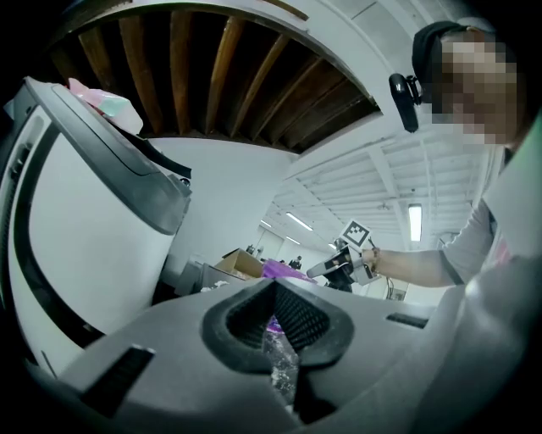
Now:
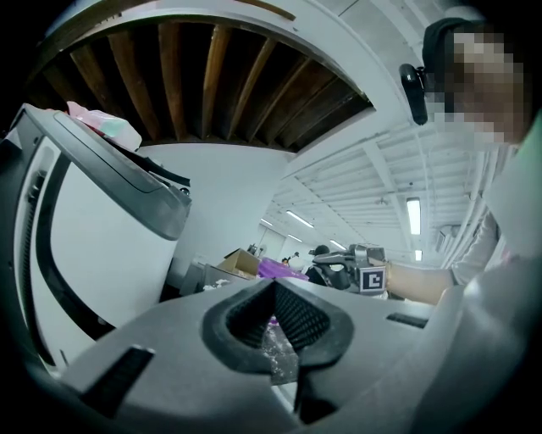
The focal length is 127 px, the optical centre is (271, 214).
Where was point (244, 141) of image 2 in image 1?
[248, 139]
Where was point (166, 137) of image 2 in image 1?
[168, 131]
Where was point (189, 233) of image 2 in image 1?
[187, 230]
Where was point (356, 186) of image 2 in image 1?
[357, 191]
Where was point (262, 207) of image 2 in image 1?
[262, 208]
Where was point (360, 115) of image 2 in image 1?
[366, 119]
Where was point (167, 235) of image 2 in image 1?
[162, 228]
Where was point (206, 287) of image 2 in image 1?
[204, 289]
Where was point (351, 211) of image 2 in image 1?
[352, 215]
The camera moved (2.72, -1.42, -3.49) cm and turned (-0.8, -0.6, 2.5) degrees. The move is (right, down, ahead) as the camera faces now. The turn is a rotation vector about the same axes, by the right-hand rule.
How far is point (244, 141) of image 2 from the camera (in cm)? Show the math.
In image 1: (248, 139)
Lens distortion: too large to triangulate
Depth by eye ~ 146.3 cm
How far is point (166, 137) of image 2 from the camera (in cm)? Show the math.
In image 1: (168, 131)
Lens distortion: too large to triangulate
Depth by eye ~ 104.1 cm
